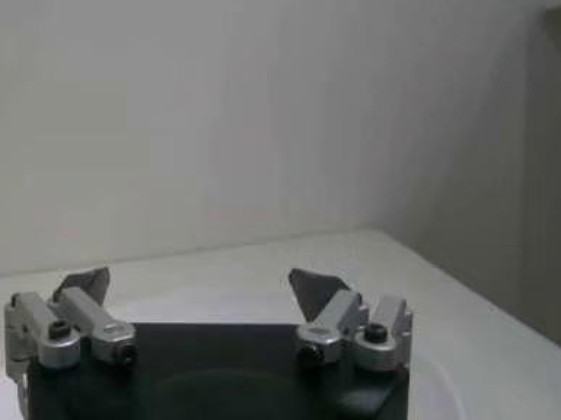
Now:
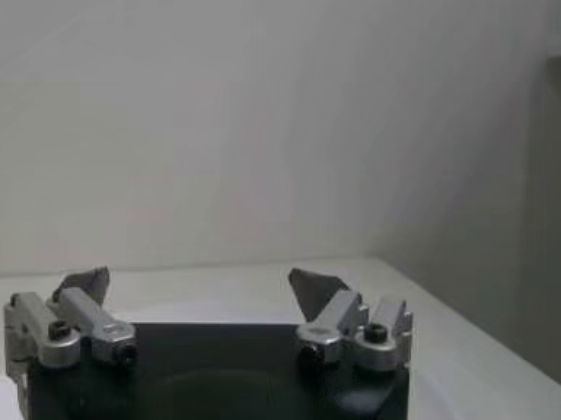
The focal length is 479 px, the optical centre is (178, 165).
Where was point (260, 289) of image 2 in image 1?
[259, 275]
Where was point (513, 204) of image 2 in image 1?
[513, 165]
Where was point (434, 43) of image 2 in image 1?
[423, 5]
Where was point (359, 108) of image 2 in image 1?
[349, 79]
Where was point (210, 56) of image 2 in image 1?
[192, 36]
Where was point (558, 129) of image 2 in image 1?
[556, 84]
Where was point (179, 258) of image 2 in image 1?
[177, 244]
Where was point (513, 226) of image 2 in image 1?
[514, 188]
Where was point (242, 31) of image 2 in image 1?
[223, 8]
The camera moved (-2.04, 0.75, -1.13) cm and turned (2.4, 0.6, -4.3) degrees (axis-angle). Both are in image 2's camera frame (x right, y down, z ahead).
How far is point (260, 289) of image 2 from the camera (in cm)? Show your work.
Match in image 1: (259, 275)
Lens distortion: small
Without the rotation = (259, 275) rotated by (-2.4, -0.6, 4.3) degrees = (245, 302)
Parallax in x = 245 - 260 = -15 px
Pixels from centre = 245 - 178 = 67 px
Depth = (focal length * move right - pixels from centre * move ahead) / parallax = (479 * (-2.04) - 67 * (-1.13)) / (-15) = (-977.16 - (-75.71)) / (-15) = -901.45 / (-15) = 60.1 cm
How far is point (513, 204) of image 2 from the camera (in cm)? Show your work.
Match in image 1: (513, 165)
Lens distortion: small
Without the rotation = (513, 165) rotated by (-2.4, -0.6, 4.3) degrees = (505, 210)
Parallax in x = 505 - 513 = -8 px, too small to triangulate
Depth ~ 71.4 cm
